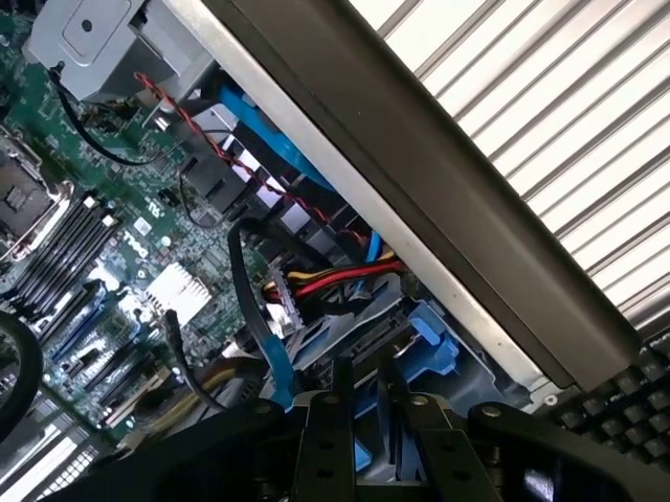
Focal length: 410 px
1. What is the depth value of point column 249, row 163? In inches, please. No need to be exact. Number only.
9
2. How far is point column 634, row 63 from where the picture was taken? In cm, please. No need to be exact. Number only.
28
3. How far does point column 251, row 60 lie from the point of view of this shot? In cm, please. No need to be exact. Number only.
15
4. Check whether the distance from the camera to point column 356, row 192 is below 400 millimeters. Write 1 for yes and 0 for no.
1
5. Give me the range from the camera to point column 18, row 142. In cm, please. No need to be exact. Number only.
34
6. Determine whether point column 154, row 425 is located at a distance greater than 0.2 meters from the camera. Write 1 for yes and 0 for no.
1
